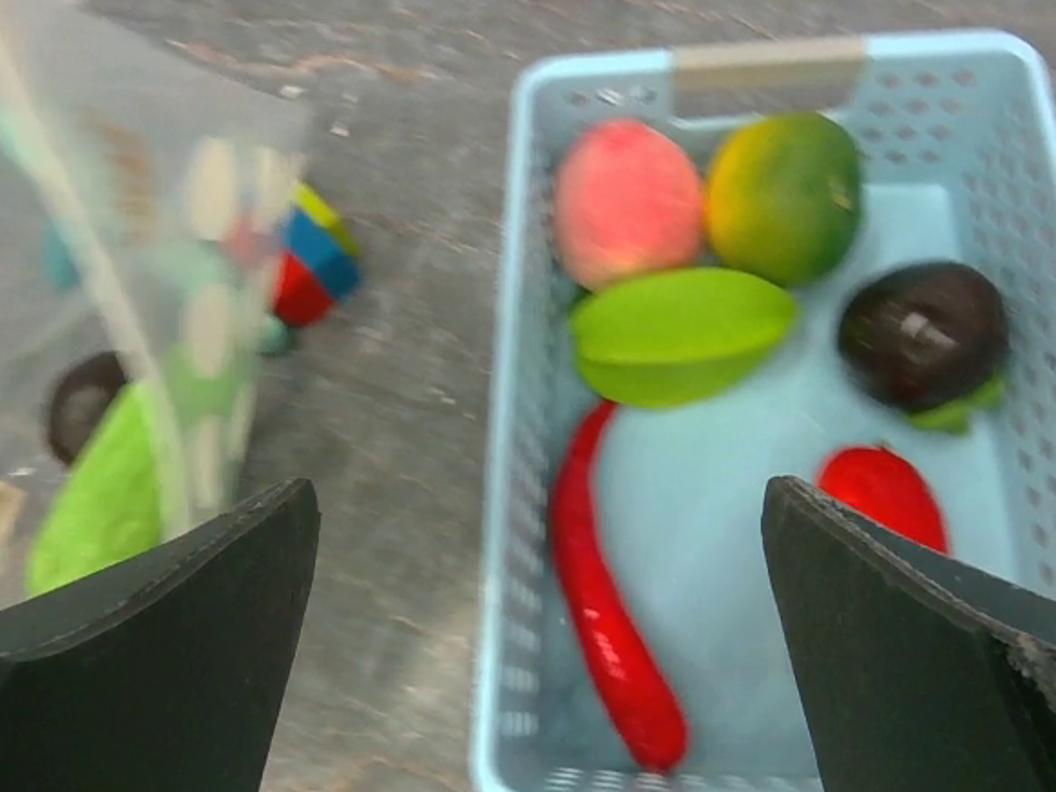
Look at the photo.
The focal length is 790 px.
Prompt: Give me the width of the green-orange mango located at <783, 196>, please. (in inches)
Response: 2.4 in.

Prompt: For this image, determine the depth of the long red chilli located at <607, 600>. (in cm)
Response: 30.0 cm.

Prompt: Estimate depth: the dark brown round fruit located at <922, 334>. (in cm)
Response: 29.8 cm.

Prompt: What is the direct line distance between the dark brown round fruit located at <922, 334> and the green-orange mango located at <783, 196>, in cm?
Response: 7.5 cm.

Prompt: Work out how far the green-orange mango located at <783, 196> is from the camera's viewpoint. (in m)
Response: 0.309 m.

